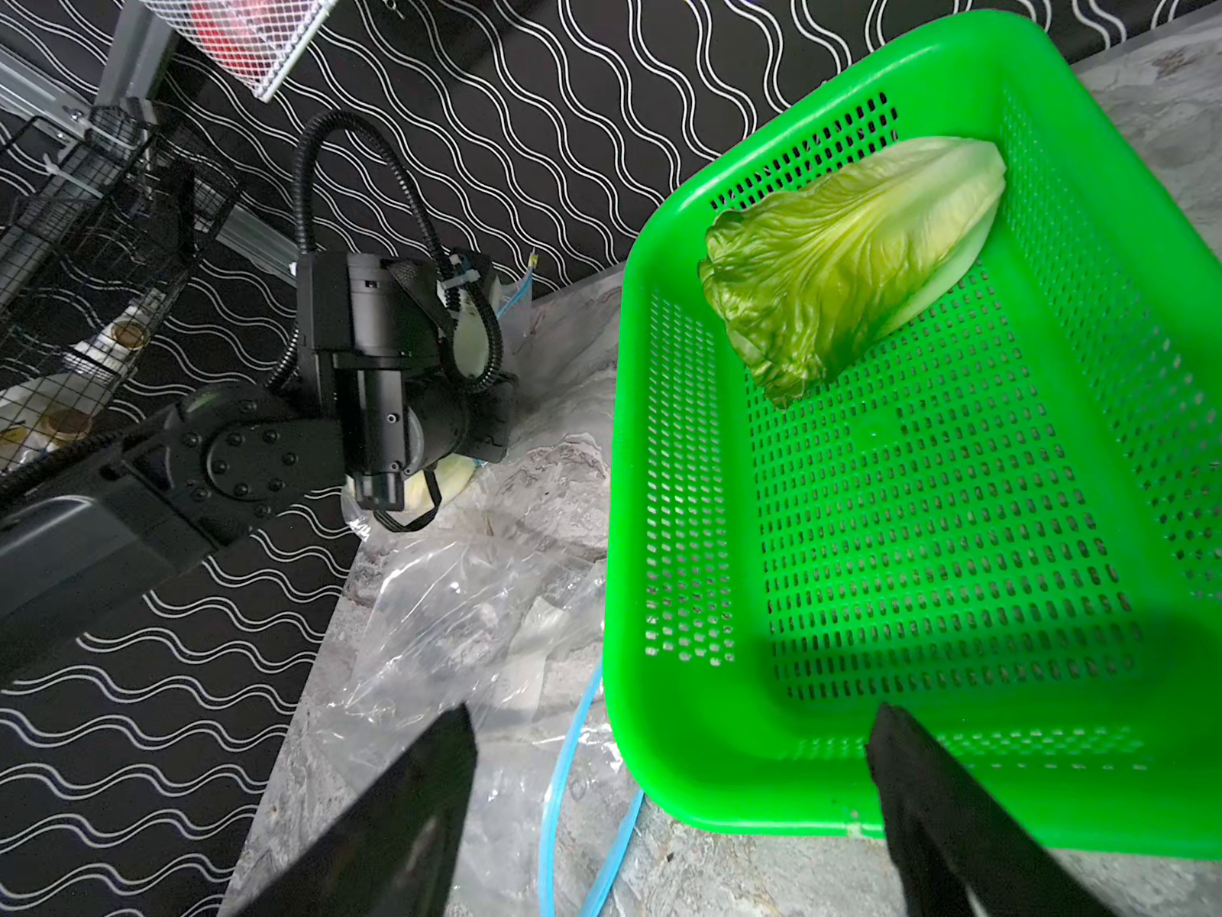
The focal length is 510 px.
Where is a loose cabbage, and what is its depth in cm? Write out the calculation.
Location: (845, 254)
Endpoints: (725, 329), (999, 150)
Apparent size = √((999 − 725)² + (329 − 150)²) = 327 px
Real size ≈ 17.2 cm
Distance = focal length × real size ÷ apparent size = 510 × 17.2 ÷ 327 = 26.8 cm
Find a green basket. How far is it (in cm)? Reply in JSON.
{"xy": [757, 800], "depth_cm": 18.1}
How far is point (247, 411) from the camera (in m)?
0.27
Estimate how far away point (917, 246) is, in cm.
27.1
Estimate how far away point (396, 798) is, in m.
0.07
